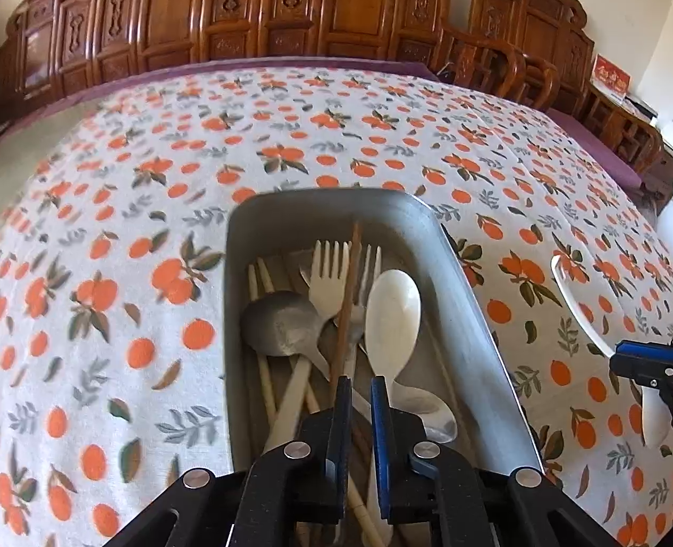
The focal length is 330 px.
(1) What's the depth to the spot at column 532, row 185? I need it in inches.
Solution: 13.9 in
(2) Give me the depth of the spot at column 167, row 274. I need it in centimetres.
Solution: 21.4 cm
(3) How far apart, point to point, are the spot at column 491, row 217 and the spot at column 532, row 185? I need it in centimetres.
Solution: 12.7 cm
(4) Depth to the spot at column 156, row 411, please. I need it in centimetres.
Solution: 15.3 cm
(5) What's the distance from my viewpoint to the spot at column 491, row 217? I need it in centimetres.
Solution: 29.3 cm
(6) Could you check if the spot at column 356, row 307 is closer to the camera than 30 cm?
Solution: yes
